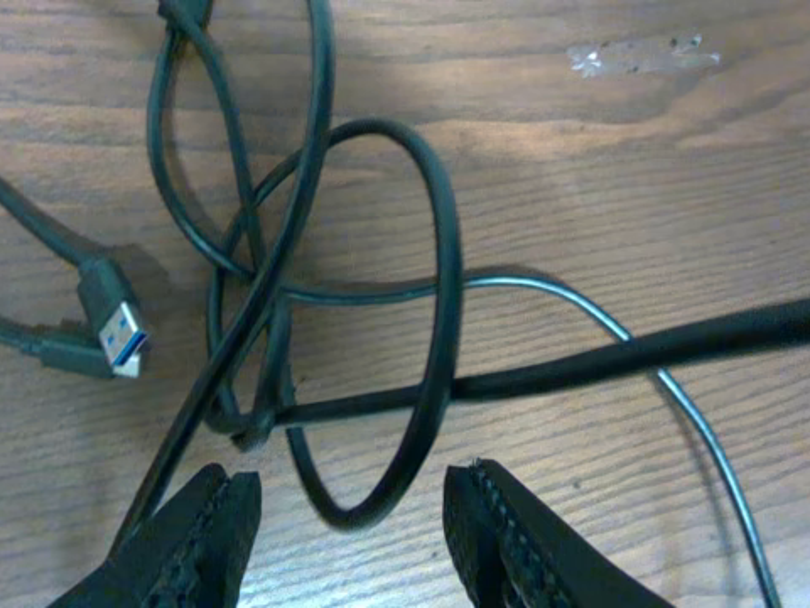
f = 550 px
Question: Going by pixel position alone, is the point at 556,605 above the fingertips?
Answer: No.

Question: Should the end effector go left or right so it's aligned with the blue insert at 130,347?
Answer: Left.

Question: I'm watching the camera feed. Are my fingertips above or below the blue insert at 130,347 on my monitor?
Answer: Below.

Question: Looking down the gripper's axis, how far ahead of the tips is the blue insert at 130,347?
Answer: 6 cm.

